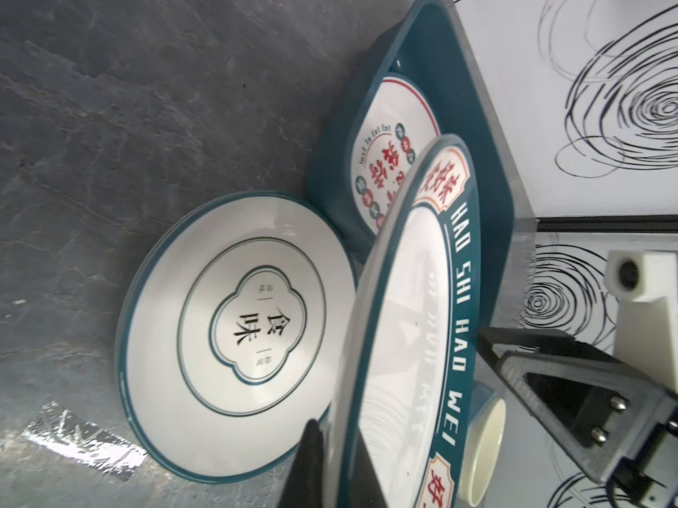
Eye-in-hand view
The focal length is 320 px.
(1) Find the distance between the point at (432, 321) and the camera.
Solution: 18.9 cm.
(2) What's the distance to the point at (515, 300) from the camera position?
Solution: 75.5 cm.
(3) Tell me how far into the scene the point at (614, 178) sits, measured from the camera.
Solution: 70.6 cm.
